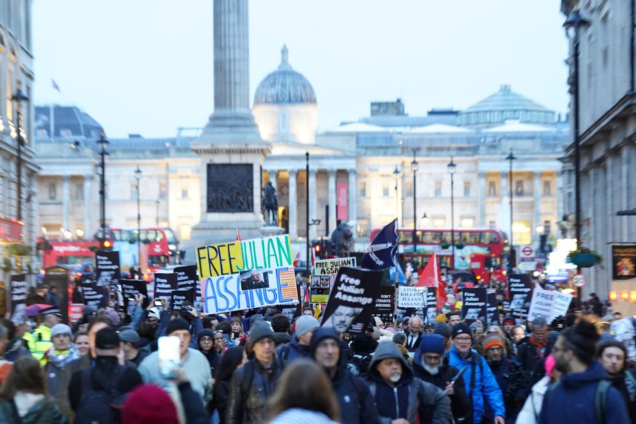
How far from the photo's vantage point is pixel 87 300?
2283 cm

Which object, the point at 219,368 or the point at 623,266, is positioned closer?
the point at 219,368

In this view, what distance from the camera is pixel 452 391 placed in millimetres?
9930

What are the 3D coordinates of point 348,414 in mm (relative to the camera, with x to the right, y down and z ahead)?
(187, 1256, 8070)

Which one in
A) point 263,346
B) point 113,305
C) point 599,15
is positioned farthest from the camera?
point 599,15

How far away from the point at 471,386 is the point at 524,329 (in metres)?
6.44

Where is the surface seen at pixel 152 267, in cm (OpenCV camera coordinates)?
(-829, 277, 6531)

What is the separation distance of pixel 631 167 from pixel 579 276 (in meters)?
12.3

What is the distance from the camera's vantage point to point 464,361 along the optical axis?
1085 cm

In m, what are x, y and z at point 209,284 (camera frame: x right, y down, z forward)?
(-1.37, 0.92, 16.41)

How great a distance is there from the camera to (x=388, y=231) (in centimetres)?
1694

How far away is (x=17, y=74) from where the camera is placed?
156 ft

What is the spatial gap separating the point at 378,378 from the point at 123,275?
121 ft

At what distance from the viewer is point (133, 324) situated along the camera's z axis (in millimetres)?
16375

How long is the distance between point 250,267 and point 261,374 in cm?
924

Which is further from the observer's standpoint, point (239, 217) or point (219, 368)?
point (239, 217)

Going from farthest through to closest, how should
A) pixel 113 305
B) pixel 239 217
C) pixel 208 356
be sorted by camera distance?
1. pixel 239 217
2. pixel 113 305
3. pixel 208 356

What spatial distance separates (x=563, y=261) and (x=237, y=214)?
14.1 metres

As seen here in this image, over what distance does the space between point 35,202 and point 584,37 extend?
23140 millimetres

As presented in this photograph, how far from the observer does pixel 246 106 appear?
5200 cm

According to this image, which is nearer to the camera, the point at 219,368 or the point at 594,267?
the point at 219,368

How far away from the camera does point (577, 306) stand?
24391mm

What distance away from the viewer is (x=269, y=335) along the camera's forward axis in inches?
369
